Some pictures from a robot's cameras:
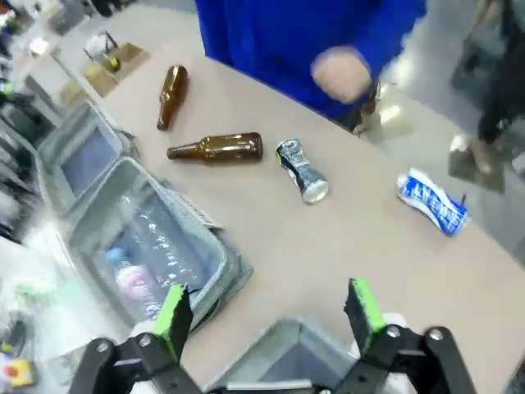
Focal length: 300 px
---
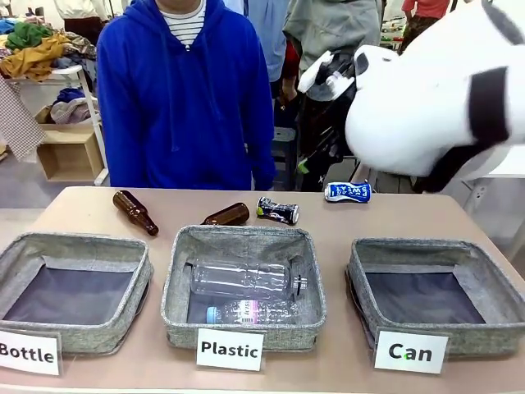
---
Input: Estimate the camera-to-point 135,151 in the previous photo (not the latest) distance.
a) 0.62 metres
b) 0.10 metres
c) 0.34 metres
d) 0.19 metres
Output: a
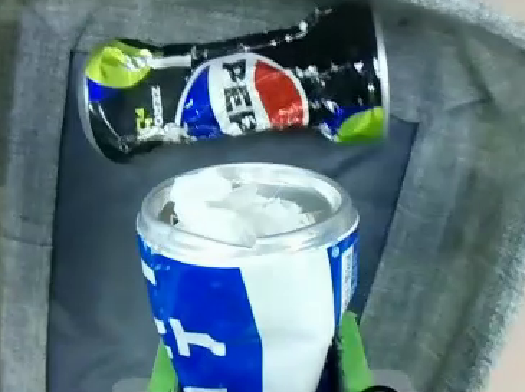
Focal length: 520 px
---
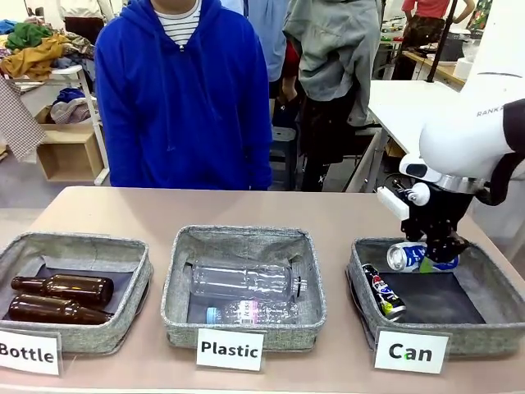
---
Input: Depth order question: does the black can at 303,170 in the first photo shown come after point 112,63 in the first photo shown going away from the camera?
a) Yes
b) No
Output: b
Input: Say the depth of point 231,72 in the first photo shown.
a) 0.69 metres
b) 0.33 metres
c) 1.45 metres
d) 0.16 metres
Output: a
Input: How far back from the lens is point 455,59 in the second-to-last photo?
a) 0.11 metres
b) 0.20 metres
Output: b
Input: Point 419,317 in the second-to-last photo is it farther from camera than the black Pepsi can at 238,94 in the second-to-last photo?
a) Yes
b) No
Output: a
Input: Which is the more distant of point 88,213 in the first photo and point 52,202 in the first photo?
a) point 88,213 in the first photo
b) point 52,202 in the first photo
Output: b
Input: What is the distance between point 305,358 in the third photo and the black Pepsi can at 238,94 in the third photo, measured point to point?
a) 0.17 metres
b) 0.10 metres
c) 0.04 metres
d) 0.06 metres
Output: b
